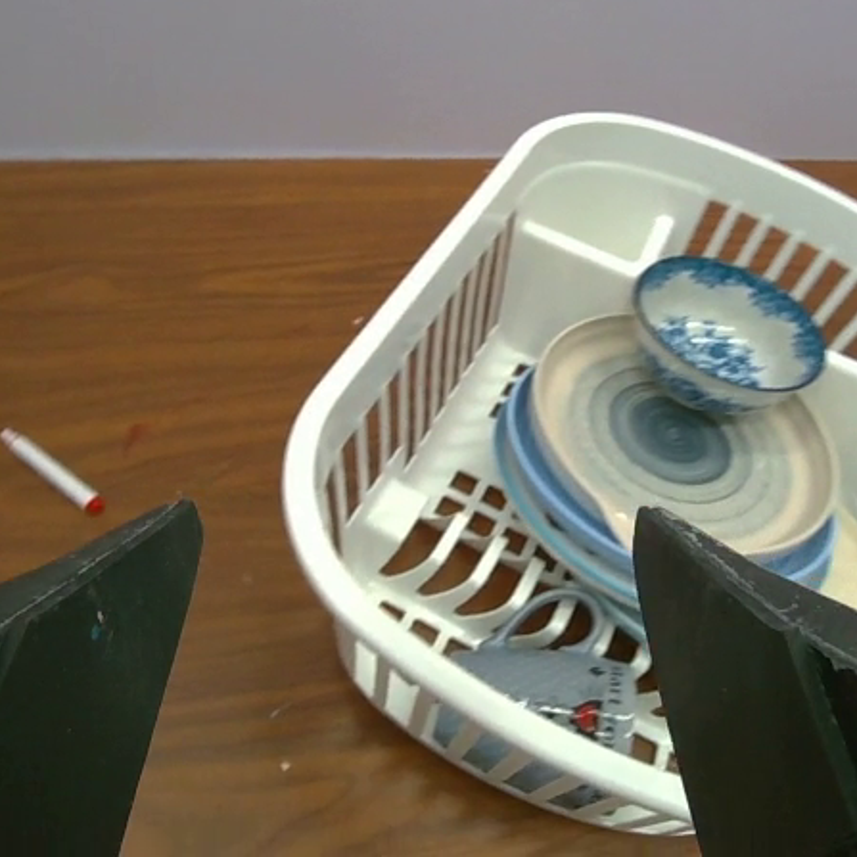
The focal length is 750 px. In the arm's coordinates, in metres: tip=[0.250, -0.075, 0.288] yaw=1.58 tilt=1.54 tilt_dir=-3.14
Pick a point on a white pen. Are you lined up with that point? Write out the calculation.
White pen: pixel (41, 463)
Spot straight below the gripper: (354, 821)
Gap right in the picture ≈ -0.201 m
Gap up in the picture ≈ 0.183 m
Picture right, in the arm's axes = (cos(yaw), sin(yaw)) = (cos(1.58), sin(1.58)) = (-0.009, 1.000)
Picture up, in the arm's axes = (-sin(yaw), cos(yaw)) = (-1.000, -0.009)
Move = gap right × picture right + gap up × picture up = -0.201 × (-0.009, 1.000) + 0.183 × (-1.000, -0.009) = (-0.181, -0.203) m
Goal = tip + move = (0.250, -0.075) + (-0.181, -0.203) = (0.069, -0.278) m
Distance to move = √((-0.181)² + (-0.203)²) = 0.272 m
Lined up (within 0.02 m)? 0.272 ≥ 0.02, so no
